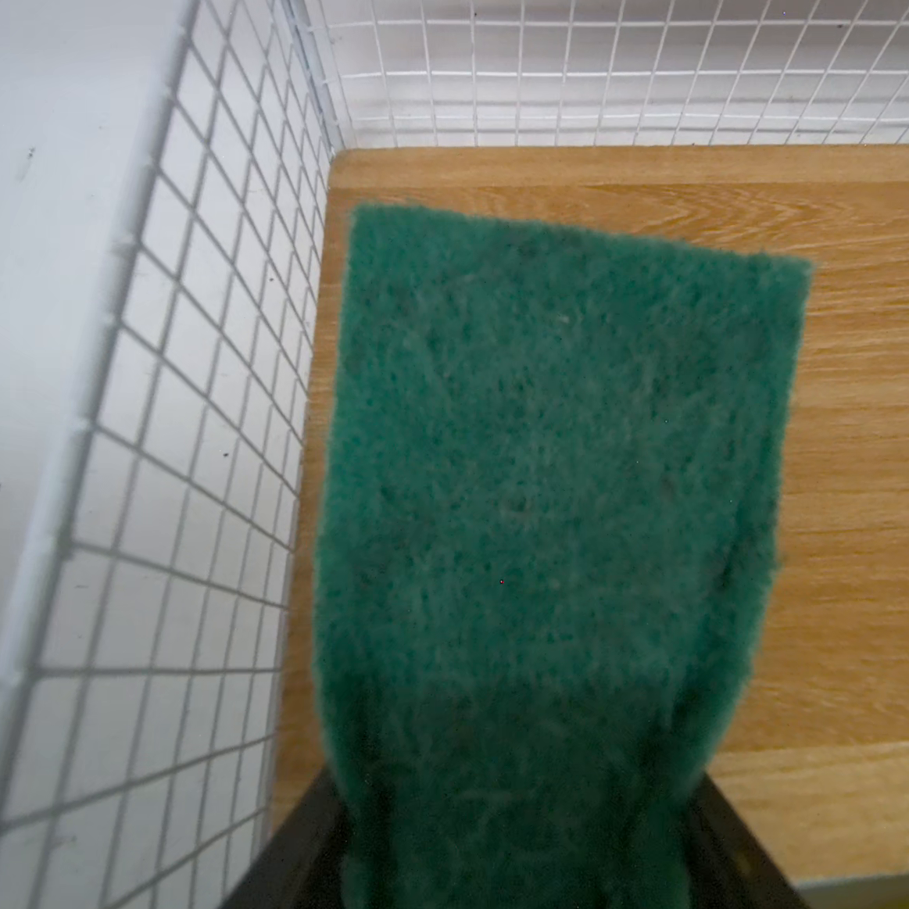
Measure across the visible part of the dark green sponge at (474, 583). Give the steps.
Actual size ≈ 6.4 cm
Edge pixels: (317, 564), (759, 619)
Apparent size = sqrt((759 - 317)^2 + (619 - 564)^2) = 445 px
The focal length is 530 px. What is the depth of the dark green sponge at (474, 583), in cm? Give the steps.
Distance = focal length * actual size / apparent size = 530 * 6.4 / 445 = 7.6 cm
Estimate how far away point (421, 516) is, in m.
0.07
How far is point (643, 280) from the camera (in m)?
0.08
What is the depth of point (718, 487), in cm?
7.6
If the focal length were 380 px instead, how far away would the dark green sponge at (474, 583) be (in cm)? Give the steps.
Distance = focal length * actual size / apparent size = 380 * 6.4 / 445 = 5.5 cm
